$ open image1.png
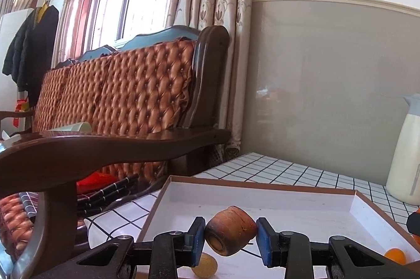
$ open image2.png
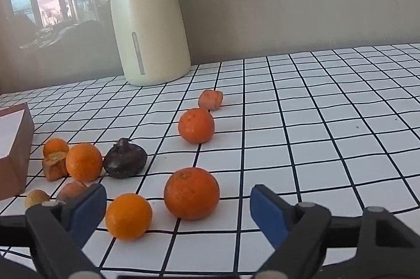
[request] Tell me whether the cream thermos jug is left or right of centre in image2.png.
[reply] left
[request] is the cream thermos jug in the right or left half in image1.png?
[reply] right
